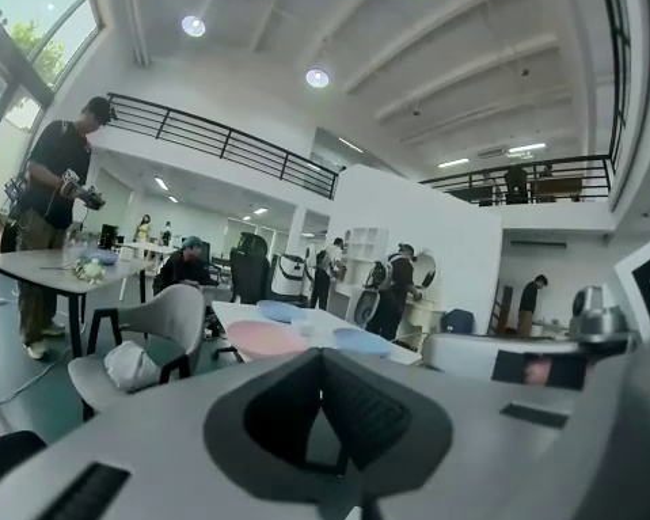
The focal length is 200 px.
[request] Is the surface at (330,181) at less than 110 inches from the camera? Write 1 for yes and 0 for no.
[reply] 0
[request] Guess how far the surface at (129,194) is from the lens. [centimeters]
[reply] Around 519.8 centimeters
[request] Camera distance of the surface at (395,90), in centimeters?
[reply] Around 464.4 centimeters
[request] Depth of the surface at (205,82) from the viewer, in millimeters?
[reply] Around 3462 millimeters
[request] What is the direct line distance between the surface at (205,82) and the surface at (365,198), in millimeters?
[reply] Around 4810 millimeters
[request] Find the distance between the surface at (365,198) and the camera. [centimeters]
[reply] Around 433.2 centimeters
